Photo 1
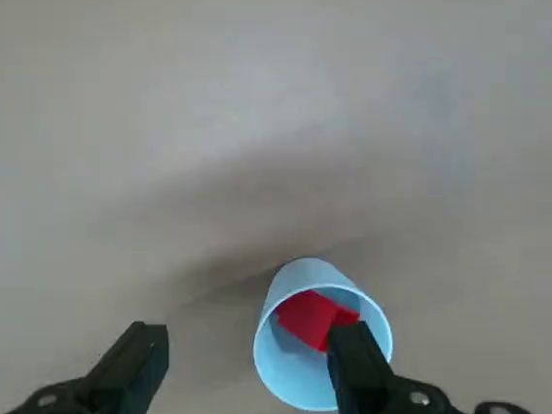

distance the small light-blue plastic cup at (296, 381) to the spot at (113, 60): 9 in
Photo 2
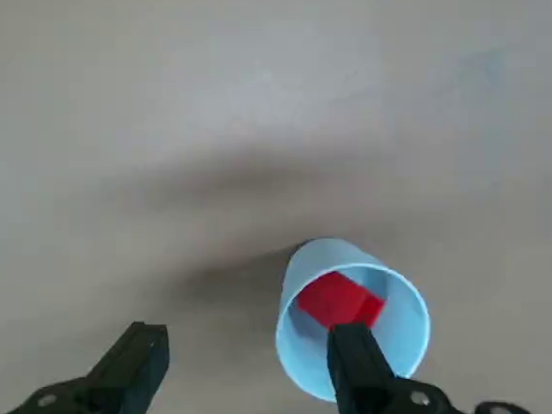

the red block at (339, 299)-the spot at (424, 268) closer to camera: the red block at (339, 299)
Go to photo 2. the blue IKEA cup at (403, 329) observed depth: 8 in
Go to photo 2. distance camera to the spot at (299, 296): 9 in
